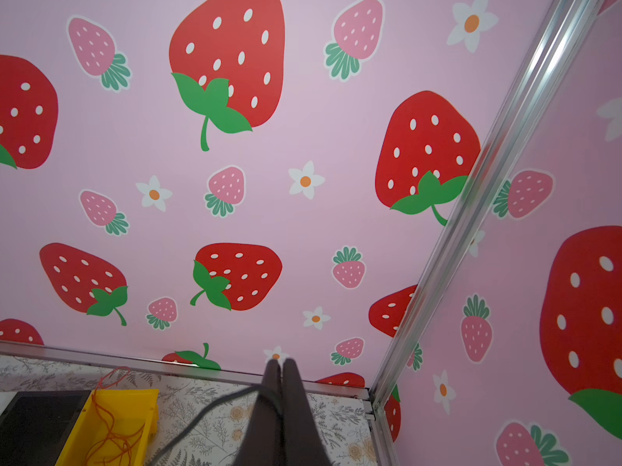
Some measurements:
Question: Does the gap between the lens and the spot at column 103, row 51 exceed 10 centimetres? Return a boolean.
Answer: true

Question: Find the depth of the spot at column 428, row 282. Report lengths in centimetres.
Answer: 54.8 centimetres

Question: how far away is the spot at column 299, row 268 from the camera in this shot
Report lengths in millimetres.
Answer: 538 millimetres

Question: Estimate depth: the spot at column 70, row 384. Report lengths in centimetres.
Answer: 51.9 centimetres

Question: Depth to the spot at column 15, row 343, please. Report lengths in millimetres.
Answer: 565 millimetres

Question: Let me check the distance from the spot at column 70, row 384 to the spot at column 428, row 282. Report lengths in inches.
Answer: 30.8 inches

